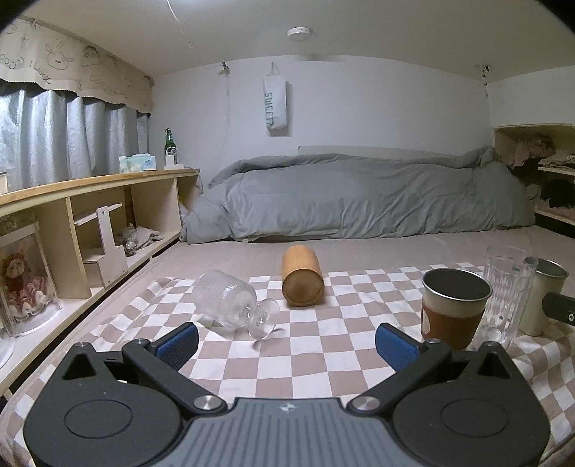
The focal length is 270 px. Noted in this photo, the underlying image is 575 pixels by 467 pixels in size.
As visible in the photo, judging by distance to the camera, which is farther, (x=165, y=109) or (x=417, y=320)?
(x=165, y=109)

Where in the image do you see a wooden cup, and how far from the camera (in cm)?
[301,275], 42.2 cm

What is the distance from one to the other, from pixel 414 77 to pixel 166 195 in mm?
1564

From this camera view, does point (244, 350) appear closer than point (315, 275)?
Yes

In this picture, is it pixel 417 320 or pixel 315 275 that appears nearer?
pixel 417 320

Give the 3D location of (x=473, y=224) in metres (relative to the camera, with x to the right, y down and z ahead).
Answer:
(0.903, -0.176, 1.070)

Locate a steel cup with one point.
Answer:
(544, 291)

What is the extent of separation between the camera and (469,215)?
3.521 feet

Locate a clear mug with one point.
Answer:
(507, 287)

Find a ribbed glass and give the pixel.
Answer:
(230, 304)

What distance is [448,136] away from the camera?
1.330 metres

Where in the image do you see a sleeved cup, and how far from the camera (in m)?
(454, 313), 0.230 m

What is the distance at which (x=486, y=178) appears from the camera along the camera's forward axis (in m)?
1.211

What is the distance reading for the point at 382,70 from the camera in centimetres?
121.0

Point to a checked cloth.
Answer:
(316,345)

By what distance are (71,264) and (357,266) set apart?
2.627ft

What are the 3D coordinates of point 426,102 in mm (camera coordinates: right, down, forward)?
(851, -970, 1267)

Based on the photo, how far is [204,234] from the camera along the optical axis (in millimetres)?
1056

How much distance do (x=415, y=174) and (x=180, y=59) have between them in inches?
55.59

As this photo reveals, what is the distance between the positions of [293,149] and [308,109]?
0.247m

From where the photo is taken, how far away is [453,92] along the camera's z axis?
1227 mm

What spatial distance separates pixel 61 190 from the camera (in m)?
0.417

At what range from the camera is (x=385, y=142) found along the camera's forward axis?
1366 millimetres
